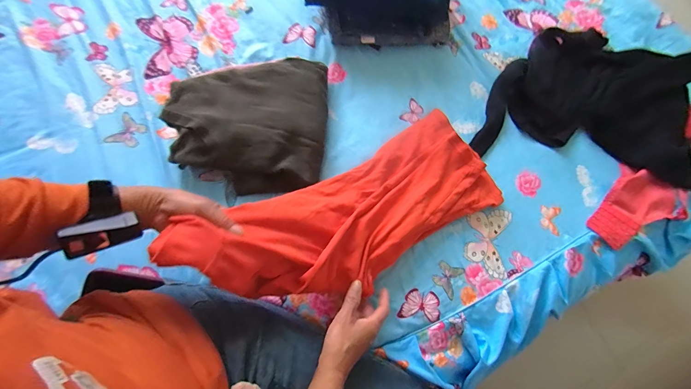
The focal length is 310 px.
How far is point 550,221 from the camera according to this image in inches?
22.91

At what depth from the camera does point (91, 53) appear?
0.650m

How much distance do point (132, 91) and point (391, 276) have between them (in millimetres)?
632

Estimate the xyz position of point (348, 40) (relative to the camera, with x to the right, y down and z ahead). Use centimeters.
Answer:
(0.7, -33.0, 65.6)

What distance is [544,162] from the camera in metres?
0.619

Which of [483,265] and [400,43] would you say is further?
[400,43]

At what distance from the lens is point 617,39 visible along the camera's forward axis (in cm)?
71.9

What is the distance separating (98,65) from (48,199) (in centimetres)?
47.6

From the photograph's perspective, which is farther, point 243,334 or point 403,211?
point 403,211

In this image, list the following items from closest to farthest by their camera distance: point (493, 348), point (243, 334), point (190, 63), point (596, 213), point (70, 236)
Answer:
point (70, 236)
point (243, 334)
point (493, 348)
point (596, 213)
point (190, 63)

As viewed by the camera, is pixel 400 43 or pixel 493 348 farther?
pixel 400 43

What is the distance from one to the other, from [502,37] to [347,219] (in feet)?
1.934

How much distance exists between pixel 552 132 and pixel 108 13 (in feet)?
3.245

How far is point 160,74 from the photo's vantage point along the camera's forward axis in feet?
2.118

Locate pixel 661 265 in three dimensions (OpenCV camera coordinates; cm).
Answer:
(61.1, 13.7, 59.0)

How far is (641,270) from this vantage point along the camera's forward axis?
1.990 ft

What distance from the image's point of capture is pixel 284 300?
20.35 inches

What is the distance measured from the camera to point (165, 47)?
66.3cm

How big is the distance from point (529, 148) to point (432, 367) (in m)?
0.461

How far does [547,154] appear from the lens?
62.5 centimetres

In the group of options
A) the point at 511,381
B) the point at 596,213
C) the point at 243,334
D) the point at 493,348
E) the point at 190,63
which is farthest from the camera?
the point at 511,381

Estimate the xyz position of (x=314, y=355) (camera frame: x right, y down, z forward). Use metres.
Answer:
(-0.044, 0.225, 0.428)

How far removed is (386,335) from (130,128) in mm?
620
